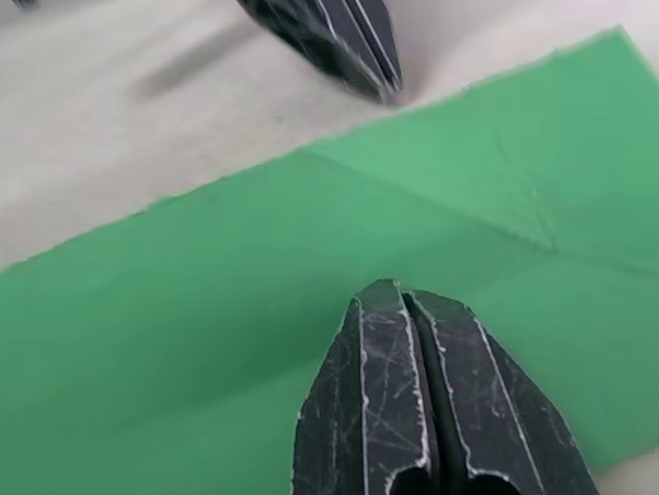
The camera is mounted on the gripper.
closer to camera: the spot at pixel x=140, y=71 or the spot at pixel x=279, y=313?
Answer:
the spot at pixel x=279, y=313
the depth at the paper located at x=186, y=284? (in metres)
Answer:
roughly 0.115m
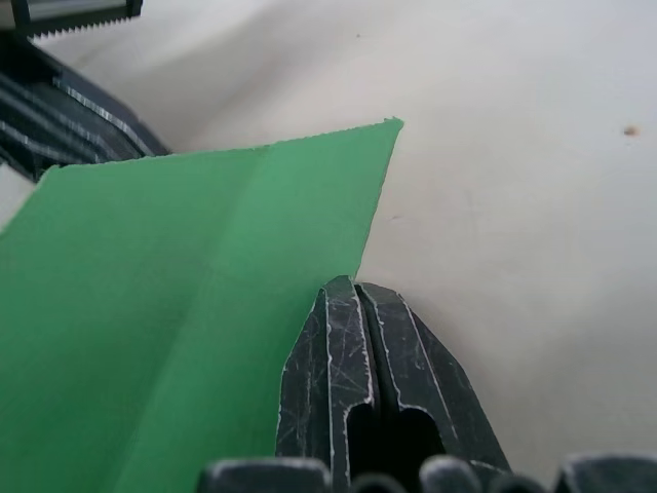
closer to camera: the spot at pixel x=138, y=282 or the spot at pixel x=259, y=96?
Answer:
the spot at pixel x=138, y=282
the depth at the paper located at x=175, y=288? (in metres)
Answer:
roughly 0.103m
